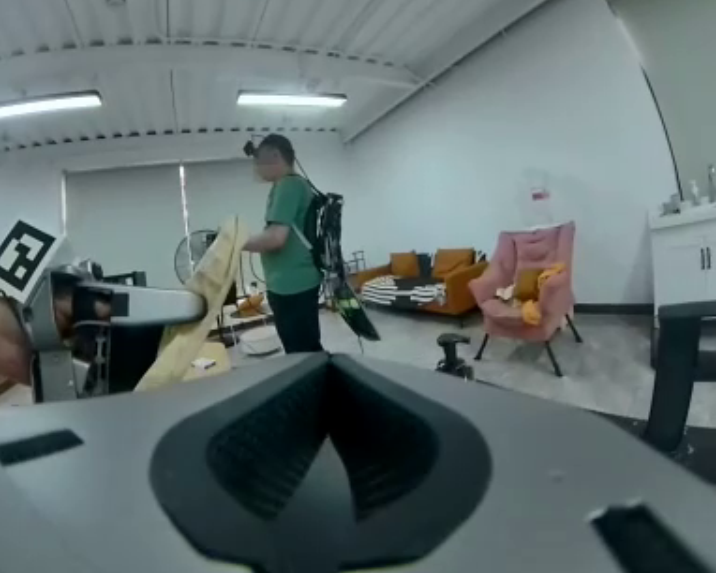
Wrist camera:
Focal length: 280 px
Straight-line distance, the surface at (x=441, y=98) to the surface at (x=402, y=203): 60.5 inches.
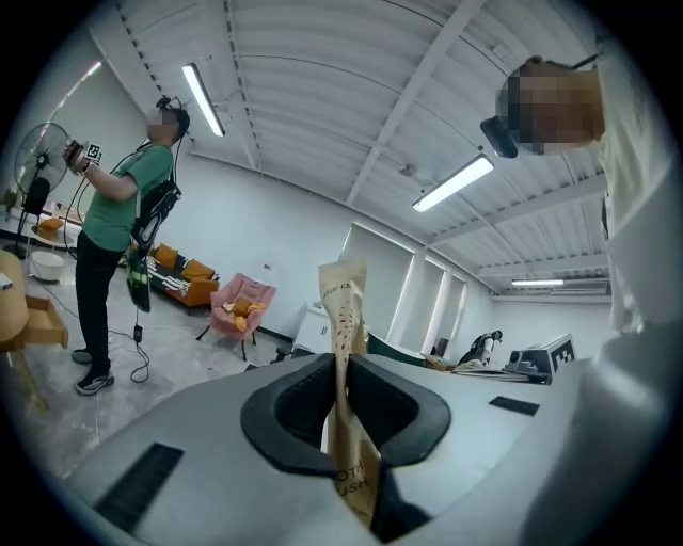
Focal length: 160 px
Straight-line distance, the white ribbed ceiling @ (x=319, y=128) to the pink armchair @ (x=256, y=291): 94.5 inches.
